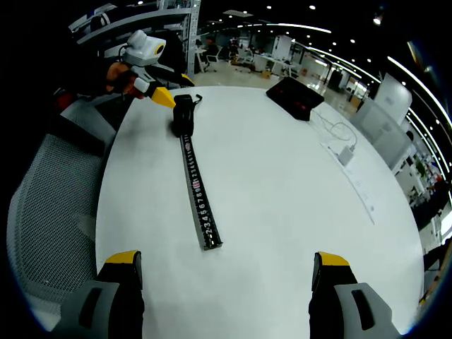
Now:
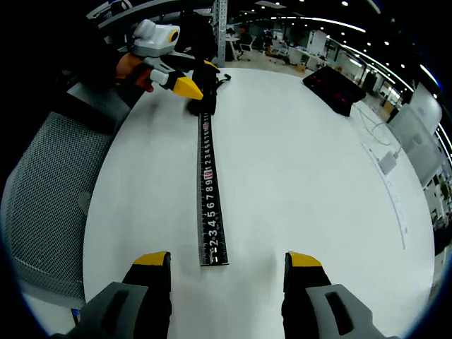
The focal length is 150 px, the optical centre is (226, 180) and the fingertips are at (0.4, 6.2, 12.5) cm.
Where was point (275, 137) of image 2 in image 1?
[244, 148]
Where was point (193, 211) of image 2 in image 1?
[190, 217]
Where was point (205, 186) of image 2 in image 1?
[195, 193]
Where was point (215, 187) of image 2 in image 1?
[204, 194]
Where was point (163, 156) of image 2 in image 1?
[156, 172]
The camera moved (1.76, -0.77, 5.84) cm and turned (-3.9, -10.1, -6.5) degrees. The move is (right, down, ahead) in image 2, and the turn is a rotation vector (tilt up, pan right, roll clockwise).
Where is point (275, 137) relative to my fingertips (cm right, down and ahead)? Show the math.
Match in image 1: (244, 148)
Lens distortion: small
Corrected for the turn = (244, 148) rotated by (3.9, 10.1, 6.5) degrees = (277, 140)
Disparity in y = 140 - 137 = 3 px, too small to triangulate
Depth by eye ≈ 23.1 cm
Right of the camera ≈ 8.0 cm
Down from the camera ≈ -7.1 cm
Offset = (right, down, depth) - fingertips = (8.0, -7.1, 23.1) - (0.4, 6.2, 12.5) = (7.6, -13.3, 10.6) cm
Between the fingers? no
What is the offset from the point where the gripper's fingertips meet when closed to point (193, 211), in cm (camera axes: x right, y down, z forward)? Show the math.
Match in image 1: (190, 217)
Lens distortion: too large to triangulate
Depth by eye ≈ 16.4 cm
Right of the camera = (x - centre x) * depth / focal length = (193 - 226) * 16.4 / 150 = -3.6 cm
Down from the camera = (y - centre y) * depth / focal length = (211 - 180) * 16.4 / 150 = 3.4 cm
Offset = (right, down, depth) - fingertips = (-3.6, 3.4, 16.4) - (0.4, 6.2, 12.5) = (-4.0, -2.8, 3.9) cm
Between the fingers? no
